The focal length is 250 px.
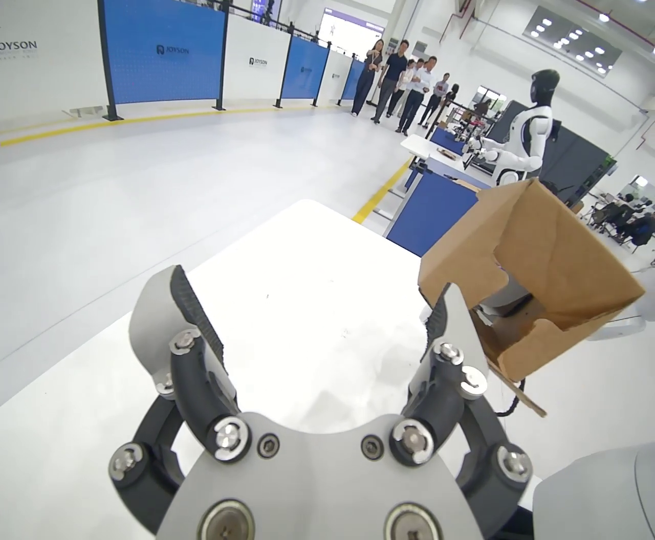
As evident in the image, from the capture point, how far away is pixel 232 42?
282.9cm

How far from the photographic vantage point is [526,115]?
1.718 m

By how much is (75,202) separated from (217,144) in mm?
1450

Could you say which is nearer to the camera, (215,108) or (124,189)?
(124,189)

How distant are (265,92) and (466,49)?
17.527ft

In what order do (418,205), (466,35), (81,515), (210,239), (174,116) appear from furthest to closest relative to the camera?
(466,35)
(174,116)
(210,239)
(418,205)
(81,515)

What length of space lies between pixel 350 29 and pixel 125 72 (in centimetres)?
591.5

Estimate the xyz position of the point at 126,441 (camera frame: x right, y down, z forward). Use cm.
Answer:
(-22.8, 19.5, 27.1)

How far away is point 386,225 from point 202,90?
2774 millimetres

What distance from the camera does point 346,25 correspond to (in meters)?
5.499

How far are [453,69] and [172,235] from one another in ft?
25.567

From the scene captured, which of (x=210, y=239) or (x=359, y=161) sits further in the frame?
(x=359, y=161)

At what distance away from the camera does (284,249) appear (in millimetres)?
591

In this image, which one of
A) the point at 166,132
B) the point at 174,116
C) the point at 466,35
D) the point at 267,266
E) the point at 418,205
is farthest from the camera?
the point at 466,35

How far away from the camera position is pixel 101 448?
25.7 cm

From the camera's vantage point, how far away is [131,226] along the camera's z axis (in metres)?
1.396

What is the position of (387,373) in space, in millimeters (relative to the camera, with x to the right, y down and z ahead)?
(126, 177, 442)

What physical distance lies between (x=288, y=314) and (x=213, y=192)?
5.745ft

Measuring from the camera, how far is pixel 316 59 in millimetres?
4318

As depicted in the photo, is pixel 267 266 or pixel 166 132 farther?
pixel 166 132

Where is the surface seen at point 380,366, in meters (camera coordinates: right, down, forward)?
(0.114, 0.166, 0.449)

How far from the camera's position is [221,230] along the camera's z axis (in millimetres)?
1610

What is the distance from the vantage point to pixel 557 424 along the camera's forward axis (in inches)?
56.61
